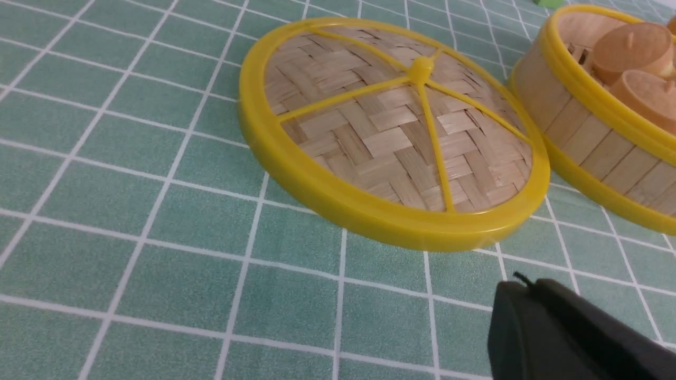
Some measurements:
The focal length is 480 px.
### How far is the point at (325,239) from me, looking through this camera?
24.5 cm.

### The point at (383,176) is how far from the camera?
26.1 cm.

### If I'm looking through this camera, how far away is the point at (368,250)?
24.9 cm.

### From the camera's point of view, is the point at (365,62) or the point at (509,354) farther away?
The point at (365,62).

### Please determine how far apart the point at (381,104) and the point at (509,354) are.
20.8 cm.

